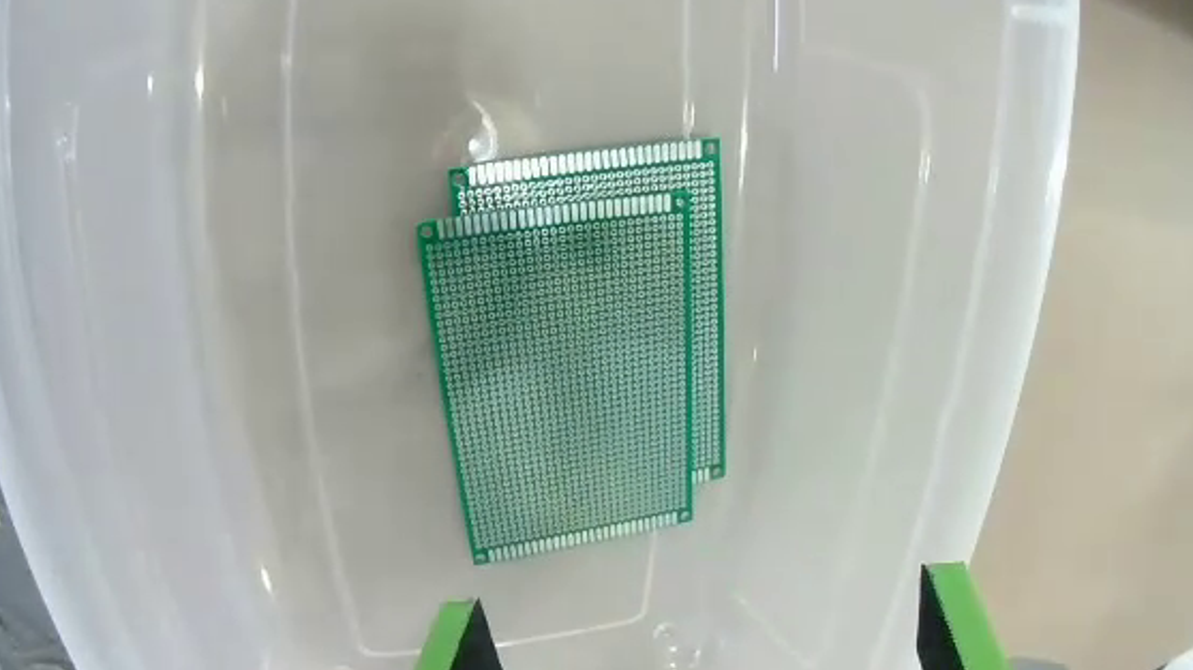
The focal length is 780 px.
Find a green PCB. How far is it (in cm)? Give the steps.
Position in the image: (557, 302)
Edges: (443, 393), (691, 356)
Apparent size = sqrt((691 - 443)**2 + (393 - 356)**2) = 251 px
Physical size ~ 8.2 cm
Depth = focal length * physical size / apparent size = 780 * 8.2 / 251 = 25.5 cm
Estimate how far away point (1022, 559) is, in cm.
37.1
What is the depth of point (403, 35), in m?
0.192
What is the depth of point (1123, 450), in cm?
36.3
